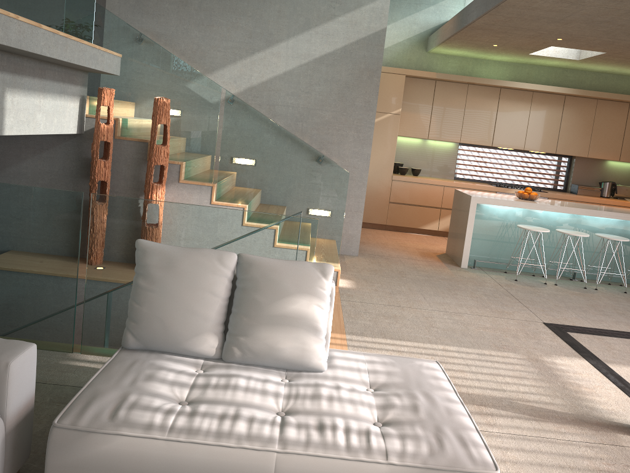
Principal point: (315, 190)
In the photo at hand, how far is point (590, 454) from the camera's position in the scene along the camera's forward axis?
2808mm

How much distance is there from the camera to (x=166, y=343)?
2.47m

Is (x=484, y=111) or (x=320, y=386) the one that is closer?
(x=320, y=386)

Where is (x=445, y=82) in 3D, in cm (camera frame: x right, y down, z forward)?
(208, -174, 870)

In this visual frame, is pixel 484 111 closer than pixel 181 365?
No

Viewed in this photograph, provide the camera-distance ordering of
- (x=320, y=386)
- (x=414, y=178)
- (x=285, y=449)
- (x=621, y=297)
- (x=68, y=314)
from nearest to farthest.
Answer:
(x=285, y=449) → (x=320, y=386) → (x=68, y=314) → (x=621, y=297) → (x=414, y=178)

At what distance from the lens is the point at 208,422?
6.45 ft

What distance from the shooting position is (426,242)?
26.8 ft

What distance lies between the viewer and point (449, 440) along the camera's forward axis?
2.03m

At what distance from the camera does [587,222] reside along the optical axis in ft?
22.4

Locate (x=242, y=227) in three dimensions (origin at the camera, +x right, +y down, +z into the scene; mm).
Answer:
(-426, 215, 3179)

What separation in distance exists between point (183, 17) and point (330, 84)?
74.7 inches

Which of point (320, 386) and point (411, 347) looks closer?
point (320, 386)

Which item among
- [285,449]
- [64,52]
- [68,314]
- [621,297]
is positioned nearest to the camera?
[285,449]

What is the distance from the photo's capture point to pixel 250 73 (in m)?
6.47

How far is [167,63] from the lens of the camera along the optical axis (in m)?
5.15

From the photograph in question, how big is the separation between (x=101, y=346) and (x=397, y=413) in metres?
1.94

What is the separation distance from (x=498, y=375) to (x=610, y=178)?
6.95 meters

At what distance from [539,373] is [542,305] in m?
1.88

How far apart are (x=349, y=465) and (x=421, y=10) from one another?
8265mm

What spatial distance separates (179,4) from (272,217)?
4.19 meters

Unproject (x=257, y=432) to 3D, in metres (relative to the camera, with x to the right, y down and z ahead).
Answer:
(-0.20, 0.86, 1.94)

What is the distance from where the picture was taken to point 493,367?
3.78 m
